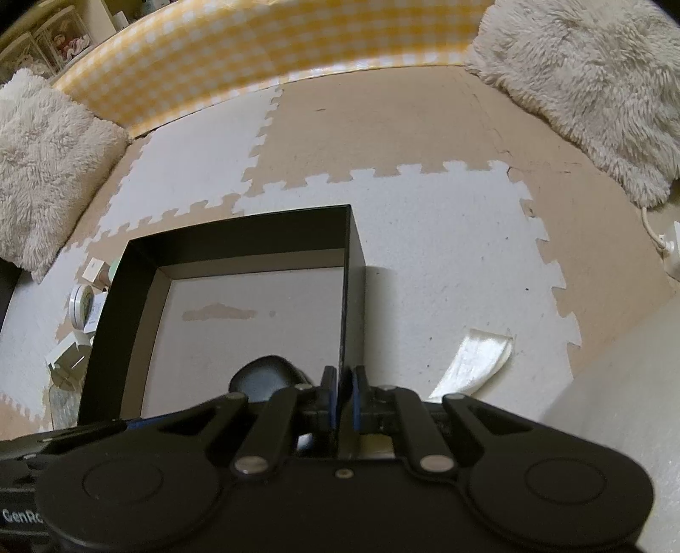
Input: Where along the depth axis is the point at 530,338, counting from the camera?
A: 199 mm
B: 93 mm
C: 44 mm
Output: A
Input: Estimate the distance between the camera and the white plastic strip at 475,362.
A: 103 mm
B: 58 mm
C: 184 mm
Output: C
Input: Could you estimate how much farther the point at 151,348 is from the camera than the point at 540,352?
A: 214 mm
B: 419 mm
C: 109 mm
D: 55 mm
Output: D
